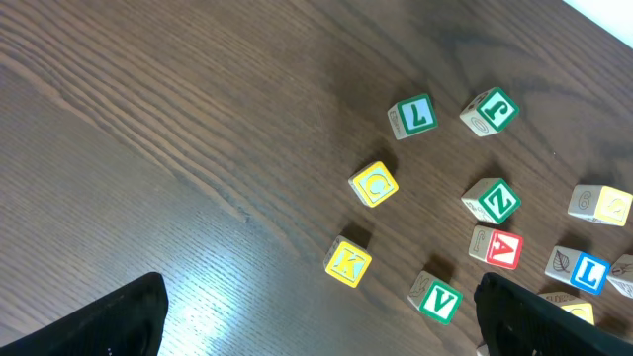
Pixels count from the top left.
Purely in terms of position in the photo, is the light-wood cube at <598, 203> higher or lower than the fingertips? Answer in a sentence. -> In the photo, the light-wood cube at <598, 203> appears higher than the fingertips.
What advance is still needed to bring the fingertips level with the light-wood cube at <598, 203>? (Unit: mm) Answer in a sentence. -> Depth-wise, along the approach, the light-wood cube at <598, 203> lies in front of the fingers by 172 mm.
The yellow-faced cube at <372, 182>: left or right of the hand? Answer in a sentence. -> With respect to the fingers, the yellow-faced cube at <372, 182> is located on the right.
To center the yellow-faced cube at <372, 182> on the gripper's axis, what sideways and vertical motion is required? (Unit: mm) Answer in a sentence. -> It's 46 mm to the right and 50 mm down in the gripper's frame.
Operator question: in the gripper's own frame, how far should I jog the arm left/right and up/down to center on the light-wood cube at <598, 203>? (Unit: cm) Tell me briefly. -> Shift 24.8 cm to the right and 7.1 cm down.
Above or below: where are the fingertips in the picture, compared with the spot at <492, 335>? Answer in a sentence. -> The fingertips appear above the spot at <492, 335> in the picture.
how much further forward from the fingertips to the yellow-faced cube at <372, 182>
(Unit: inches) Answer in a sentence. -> Ignoring sideways offset, the yellow-faced cube at <372, 182> is ahead of the fingertips along the tool axis by 6.7 in.
